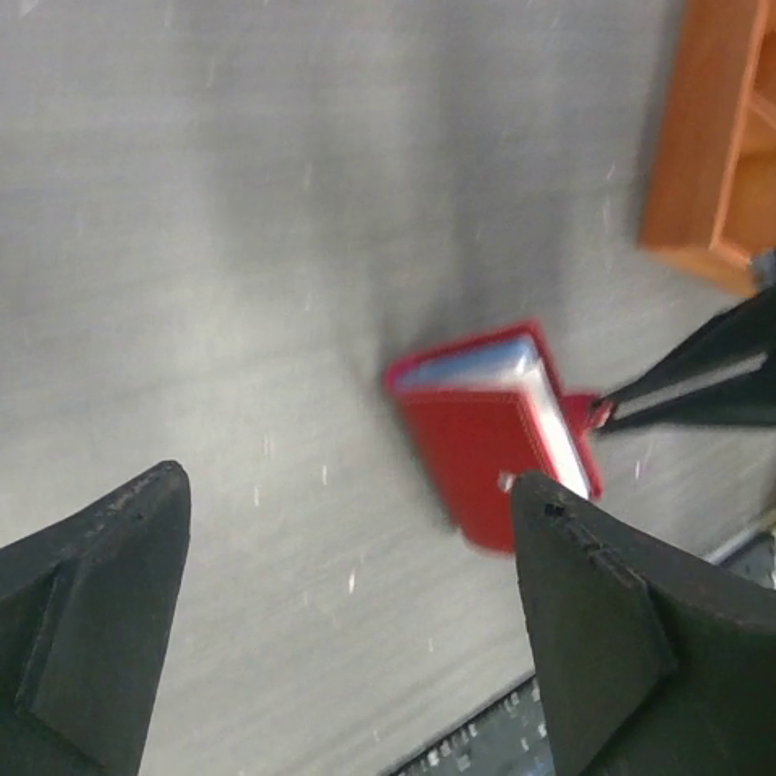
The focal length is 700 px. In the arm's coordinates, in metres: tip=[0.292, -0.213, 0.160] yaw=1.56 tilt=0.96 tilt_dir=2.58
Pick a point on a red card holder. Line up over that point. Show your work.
Red card holder: at (471, 424)
Where the gripper would land: (129, 412)
Error right in the image: about 0.137 m
Error up in the image: about -0.013 m
Image right, in the arm's axes = (cos(yaw), sin(yaw)) = (cos(1.56), sin(1.56)) = (0.011, 1.000)
Image up, in the arm's axes = (-sin(yaw), cos(yaw)) = (-1.000, 0.011)
Move = error right * image right + error up * image up = 0.137 * (0.011, 1.000) + (-0.013) * (-1.000, 0.011) = (0.015, 0.137) m
New position = tip + move = (0.292, -0.213) + (0.015, 0.137) = (0.307, -0.076) m
Length of the move = sqrt(0.015^2 + 0.137^2) = 0.138 m
Lined up before moving (within 0.02 m)? 0.138 >= 0.02, so no
